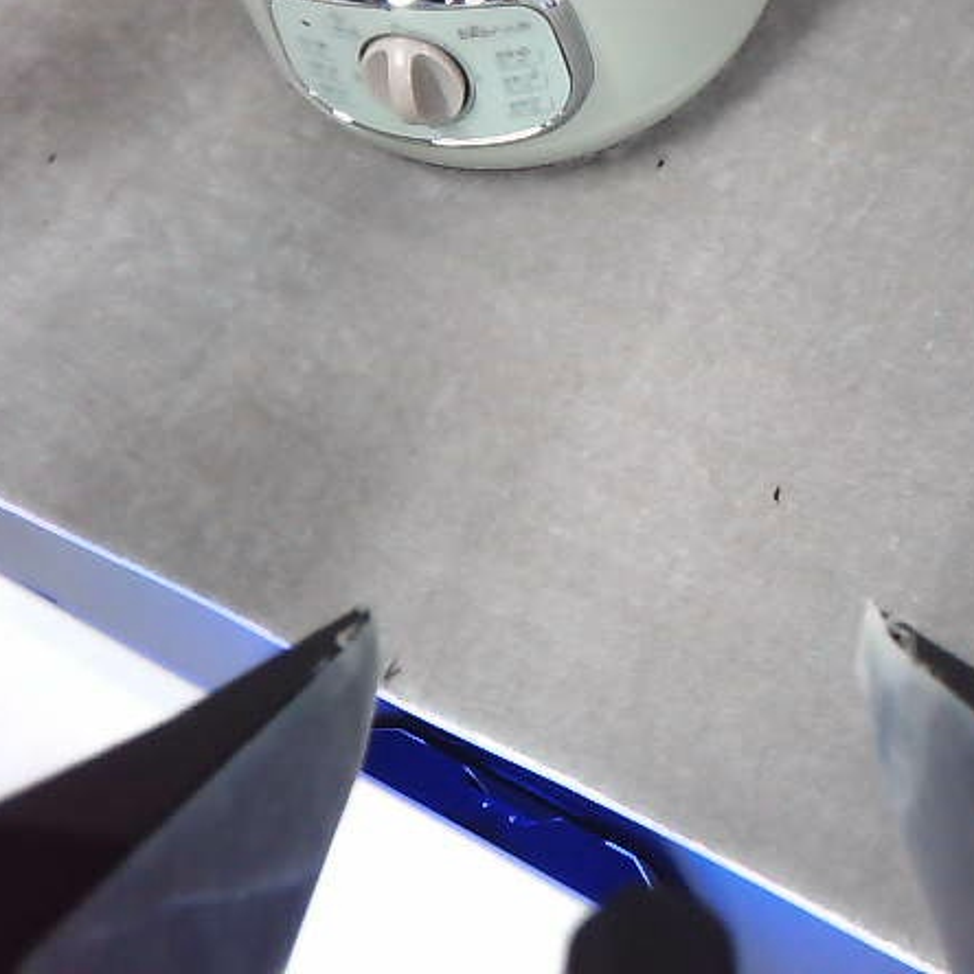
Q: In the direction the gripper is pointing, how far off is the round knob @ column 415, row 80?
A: 0.267 m
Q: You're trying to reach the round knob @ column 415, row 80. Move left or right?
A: Left
